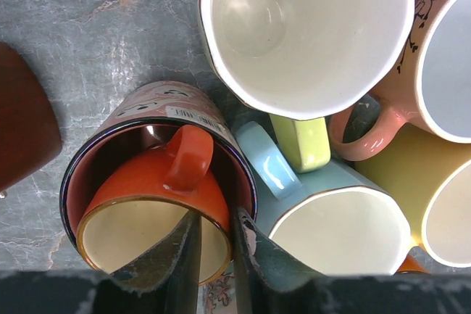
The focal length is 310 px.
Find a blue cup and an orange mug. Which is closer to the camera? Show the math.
Blue cup: pixel (331, 217), depth ~ 21.8 cm
Orange mug: pixel (162, 184), depth ~ 11.6 cm
Comparison: 11.6 < 21.8
Answer: orange mug
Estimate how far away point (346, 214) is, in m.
0.204
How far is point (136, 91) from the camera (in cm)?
20.1
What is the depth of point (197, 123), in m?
0.125
